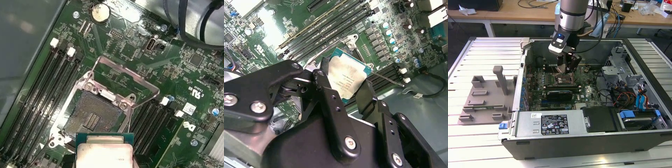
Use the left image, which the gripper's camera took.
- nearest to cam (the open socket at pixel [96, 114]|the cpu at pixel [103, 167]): The cpu.
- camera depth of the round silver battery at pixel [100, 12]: 22 cm.
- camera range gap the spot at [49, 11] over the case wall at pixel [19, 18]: 5 cm.
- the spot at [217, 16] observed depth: 25 cm.
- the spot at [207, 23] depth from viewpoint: 25 cm.
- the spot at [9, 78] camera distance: 18 cm.
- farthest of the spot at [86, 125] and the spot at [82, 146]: The spot at [86, 125].
